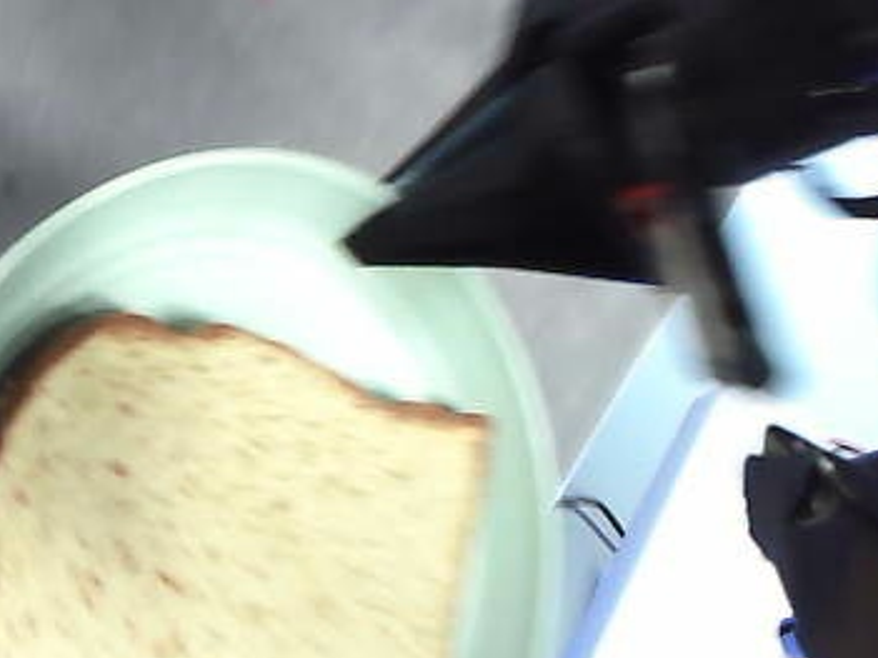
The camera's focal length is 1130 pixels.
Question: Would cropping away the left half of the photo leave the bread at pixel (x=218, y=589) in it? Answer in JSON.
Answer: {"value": "no"}

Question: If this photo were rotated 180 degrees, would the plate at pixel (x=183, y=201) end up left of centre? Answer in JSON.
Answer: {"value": "no"}

